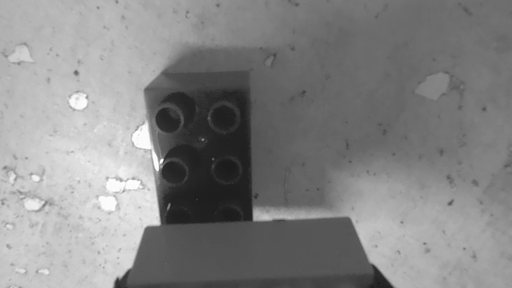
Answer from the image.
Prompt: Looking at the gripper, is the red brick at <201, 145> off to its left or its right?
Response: left

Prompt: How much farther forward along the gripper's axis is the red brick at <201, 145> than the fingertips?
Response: around 1.7 cm

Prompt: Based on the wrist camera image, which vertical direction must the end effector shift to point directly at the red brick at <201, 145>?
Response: up

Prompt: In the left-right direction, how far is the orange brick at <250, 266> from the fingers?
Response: right 0.1 cm

